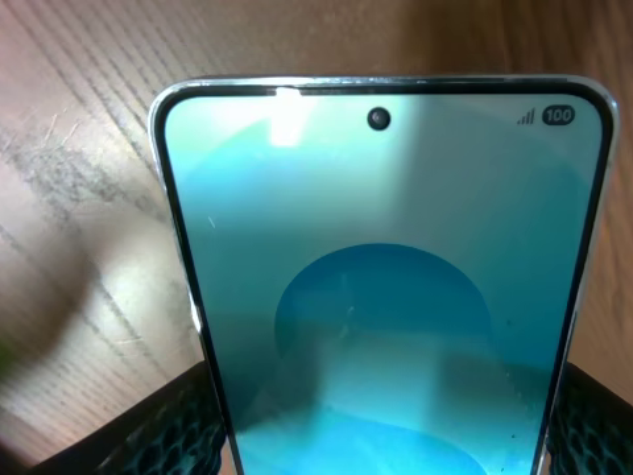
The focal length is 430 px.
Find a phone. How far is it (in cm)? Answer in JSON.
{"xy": [384, 198], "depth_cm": 7.1}
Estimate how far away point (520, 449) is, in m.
0.09
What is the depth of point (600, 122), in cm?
6.5
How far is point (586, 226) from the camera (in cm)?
7.2
